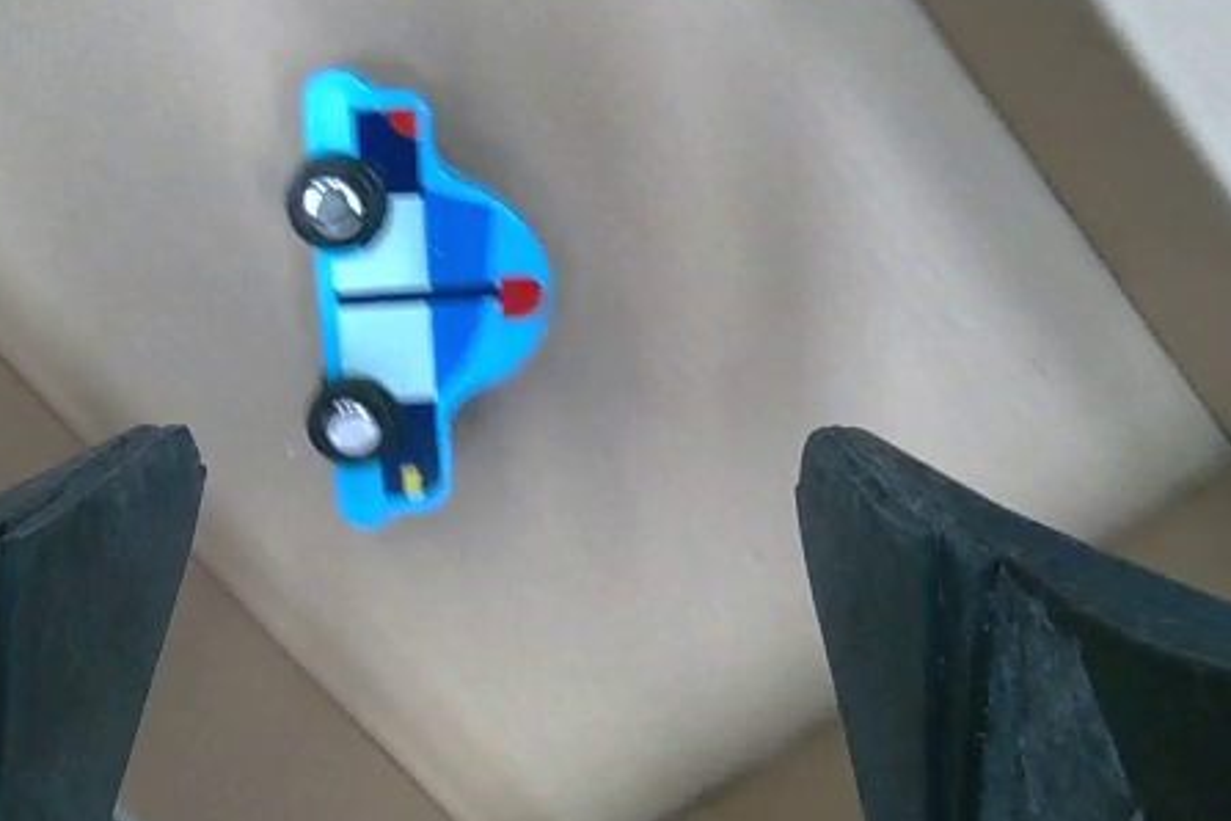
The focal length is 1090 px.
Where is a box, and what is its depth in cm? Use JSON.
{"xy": [521, 734], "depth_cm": 23.4}
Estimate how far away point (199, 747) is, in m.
0.193
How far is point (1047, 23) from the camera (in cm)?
14.6
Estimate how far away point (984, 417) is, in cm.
20.6
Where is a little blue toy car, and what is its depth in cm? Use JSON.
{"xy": [433, 279], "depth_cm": 18.5}
